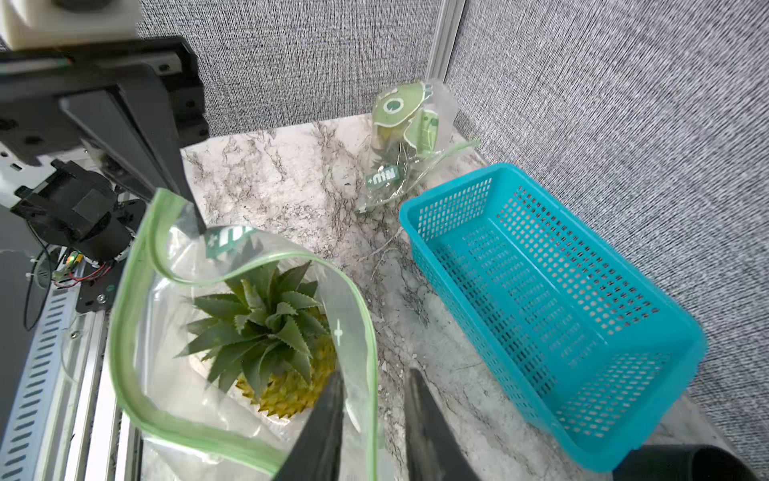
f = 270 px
Operator: To turn away from the green zip strip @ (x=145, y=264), should the wrist camera pan right or left?
A) right B) left
Robot: A)
Operator: If this photo were mirrored by mistake, on which side of the pineapple would the green zip strip appear, left or right?
A) left B) right
Robot: B)
Operator: A card covers exactly one half of the image, right or left. Which half must it be if the pineapple is hidden?
A) left B) right
Robot: A)
